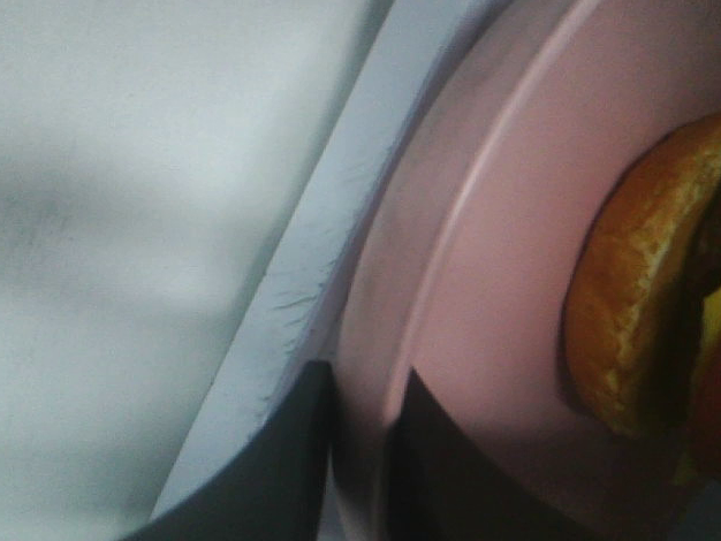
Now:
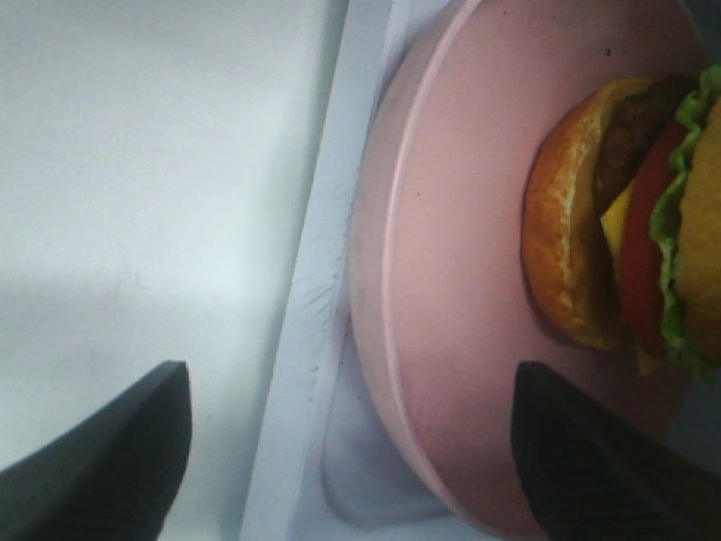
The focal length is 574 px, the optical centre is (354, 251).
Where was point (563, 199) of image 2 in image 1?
[650, 255]
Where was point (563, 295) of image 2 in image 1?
[611, 374]
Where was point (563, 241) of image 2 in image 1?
[634, 308]
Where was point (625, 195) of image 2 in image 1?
out of view
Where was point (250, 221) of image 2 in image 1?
[235, 180]
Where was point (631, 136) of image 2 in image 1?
out of view
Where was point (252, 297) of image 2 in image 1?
[217, 276]
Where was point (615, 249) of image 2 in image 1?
[710, 340]
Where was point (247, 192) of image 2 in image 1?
[238, 142]
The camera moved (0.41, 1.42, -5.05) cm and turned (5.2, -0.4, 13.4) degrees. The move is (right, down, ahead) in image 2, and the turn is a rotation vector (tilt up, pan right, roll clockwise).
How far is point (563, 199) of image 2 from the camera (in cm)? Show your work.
Same point in image 1: (650, 255)
Lens distortion: small
Corrected for the turn = (650, 255) rotated by (-5.2, 0.4, -13.4) degrees = (654, 237)
Parallax in x = 654 - 563 = 91 px
Pixels from centre = 654 - 354 = 300 px
Depth = (focal length * move right - pixels from centre * move ahead) / parallax = (574 * 0.41 - 300 * (-5.05)) / 91 = (235.34 - (-1515)) / 91 = 1750.34 / 91 = 19.2 cm
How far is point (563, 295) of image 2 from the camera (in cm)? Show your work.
Same point in image 1: (611, 374)
Lens distortion: small
Corrected for the turn = (611, 374) rotated by (-5.2, 0.4, -13.4) degrees = (649, 364)
Parallax in x = 649 - 563 = 86 px
Pixels from centre = 649 - 354 = 295 px
Depth = (focal length * move right - pixels from centre * move ahead) / parallax = (574 * 0.41 - 295 * (-5.05)) / 86 = (235.34 - (-1489.75)) / 86 = 1725.09 / 86 = 20.1 cm
